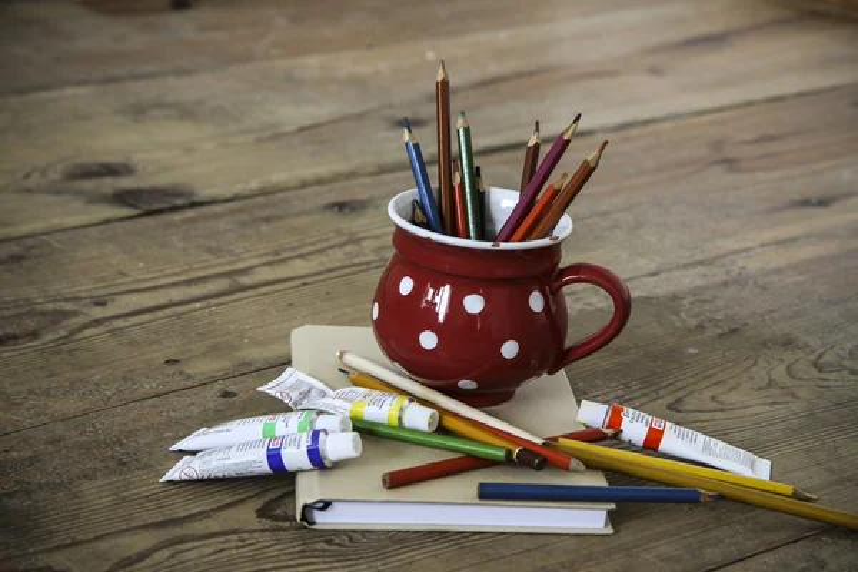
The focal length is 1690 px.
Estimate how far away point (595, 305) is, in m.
1.14
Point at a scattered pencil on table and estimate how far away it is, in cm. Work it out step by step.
Pixel: (591, 492)
Edge pixels: (476, 489), (720, 495)
Size in the image = sqrt((720 - 476)**2 + (495 - 489)**2) = 244 px
Real size ~ 12.4 cm
Depth = focal length * real size / size in the image = 1690 * 12.4 / 244 = 85.9 cm
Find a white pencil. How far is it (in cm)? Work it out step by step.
Pixel: (431, 395)
Edge pixels: (336, 353), (544, 442)
Size in the image = sqrt((544 - 336)**2 + (442 - 353)**2) = 226 px
Real size ~ 12.5 cm
Depth = focal length * real size / size in the image = 1690 * 12.5 / 226 = 93.5 cm
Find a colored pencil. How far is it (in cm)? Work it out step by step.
Pixel: (695, 469)
Edge pixels: (549, 444), (815, 498)
Size in the image = sqrt((815 - 549)**2 + (498 - 444)**2) = 271 px
Real size ~ 14.3 cm
Depth = focal length * real size / size in the image = 1690 * 14.3 / 271 = 89.2 cm
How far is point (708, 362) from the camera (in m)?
1.06
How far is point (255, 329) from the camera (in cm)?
108.2
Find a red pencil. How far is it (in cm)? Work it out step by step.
Pixel: (471, 462)
Edge pixels: (382, 482), (614, 431)
Size in the image = sqrt((614 - 382)**2 + (482 - 431)**2) = 238 px
Real size ~ 12.3 cm
Depth = focal length * real size / size in the image = 1690 * 12.3 / 238 = 87.3 cm
